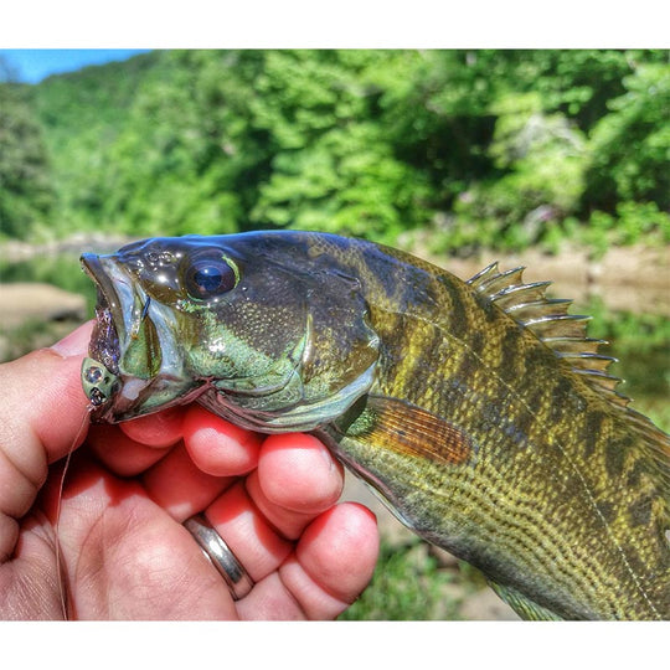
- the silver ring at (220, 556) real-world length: 2.1 centimetres
